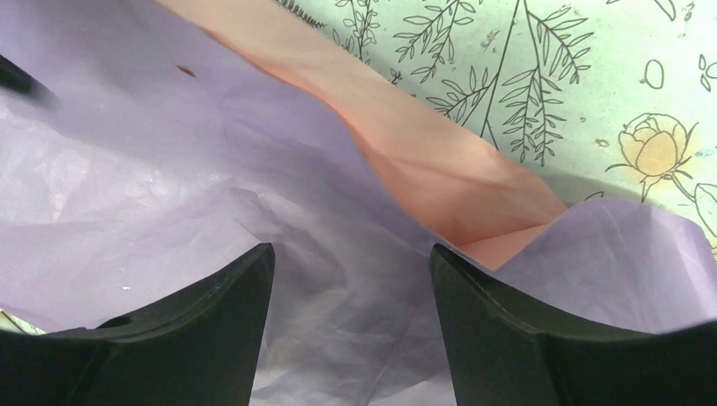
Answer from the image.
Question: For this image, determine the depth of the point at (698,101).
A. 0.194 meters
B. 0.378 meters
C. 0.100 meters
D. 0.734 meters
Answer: C. 0.100 meters

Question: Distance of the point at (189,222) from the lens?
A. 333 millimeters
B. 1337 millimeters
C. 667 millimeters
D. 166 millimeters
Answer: D. 166 millimeters

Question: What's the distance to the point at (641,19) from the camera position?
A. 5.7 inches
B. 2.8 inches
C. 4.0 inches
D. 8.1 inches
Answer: C. 4.0 inches

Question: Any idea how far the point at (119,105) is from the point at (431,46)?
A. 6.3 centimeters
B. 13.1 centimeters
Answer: B. 13.1 centimeters

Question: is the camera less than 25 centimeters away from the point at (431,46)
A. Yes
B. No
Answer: A. Yes

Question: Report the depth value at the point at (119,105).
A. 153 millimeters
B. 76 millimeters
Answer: A. 153 millimeters

